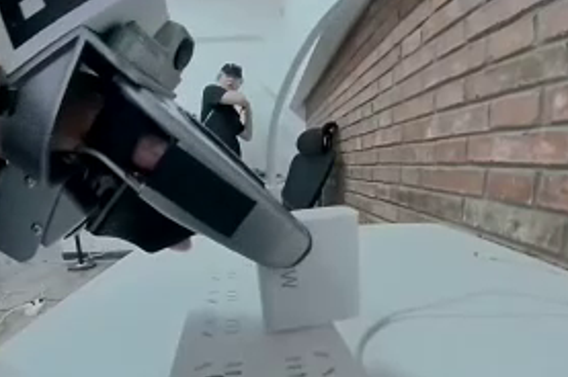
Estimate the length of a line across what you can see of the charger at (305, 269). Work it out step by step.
Actual span ≈ 5.2 cm
Edge pixels: (258, 272), (359, 267)
Span in pixels = √((359 - 258)² + (272 - 267)²) = 101 px
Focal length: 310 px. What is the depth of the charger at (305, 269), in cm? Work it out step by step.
Distance from the camera = focal length × actual span / span in pixels = 310 × 5.2 / 101 = 16.0 cm
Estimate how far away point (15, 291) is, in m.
2.325
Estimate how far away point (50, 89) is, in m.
0.090
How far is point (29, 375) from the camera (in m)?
0.166
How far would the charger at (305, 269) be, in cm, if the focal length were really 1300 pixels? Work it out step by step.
Distance from the camera = focal length × actual span / span in pixels = 1300 × 5.2 / 101 = 66.9 cm
